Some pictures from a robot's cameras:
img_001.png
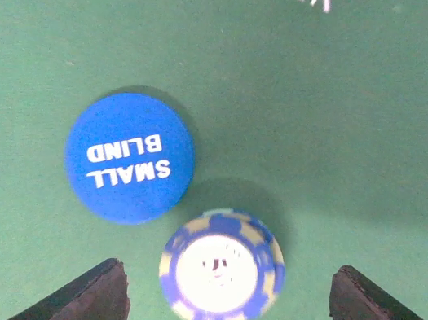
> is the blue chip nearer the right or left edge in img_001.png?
Left
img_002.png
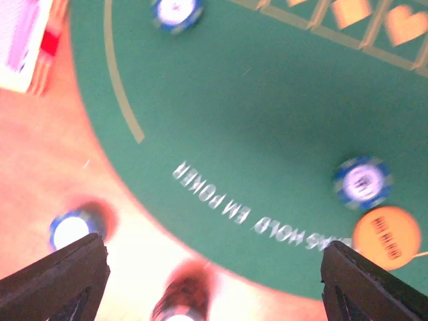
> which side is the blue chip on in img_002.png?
Right
